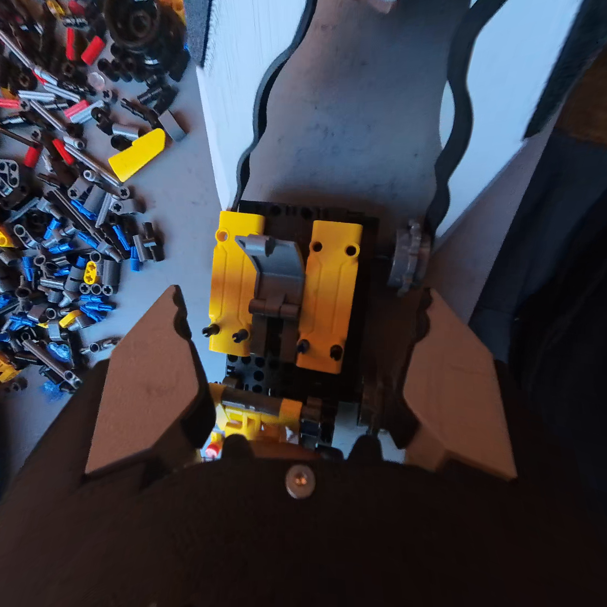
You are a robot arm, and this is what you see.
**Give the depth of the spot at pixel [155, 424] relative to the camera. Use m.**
0.06

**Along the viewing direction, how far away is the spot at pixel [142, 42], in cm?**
13

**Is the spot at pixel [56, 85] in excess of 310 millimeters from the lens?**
No

